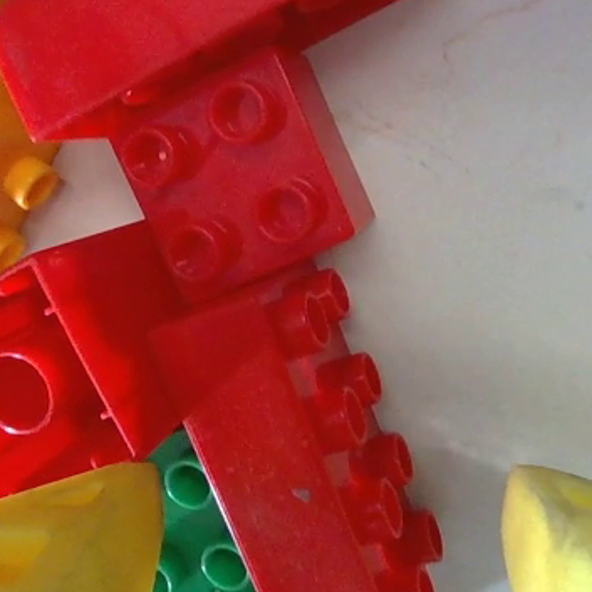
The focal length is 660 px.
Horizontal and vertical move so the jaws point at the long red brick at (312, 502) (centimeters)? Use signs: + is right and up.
-0.3, -0.3
